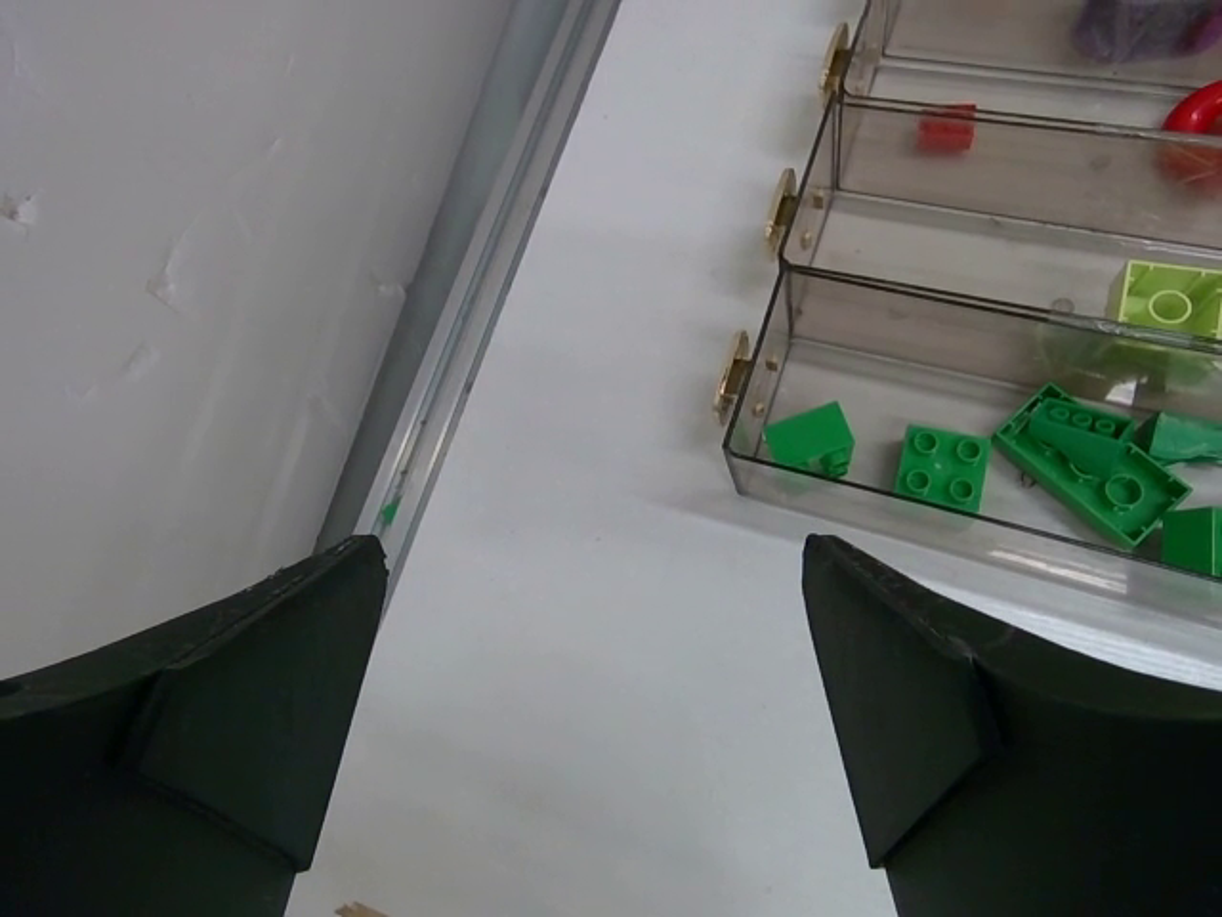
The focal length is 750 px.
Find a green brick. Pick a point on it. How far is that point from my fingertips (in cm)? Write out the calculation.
Where the fingertips would meet: at (586, 550), depth ≈ 14.9 cm
Green brick: at (944, 463), depth ≈ 29.2 cm
Ahead = object depth − fingertip depth = 29.2 − 14.9 = 14.3 cm
Right of the fingertips ≈ 13.5 cm
Down from the fingertips ≈ -1.9 cm
Straight-line distance = √(ahead² + right² + down²) = √(14.3² + 13.5² + (-1.9)²) = 19.8 cm
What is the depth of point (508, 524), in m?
0.346
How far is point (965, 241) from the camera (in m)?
0.336
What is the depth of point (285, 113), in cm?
33.9
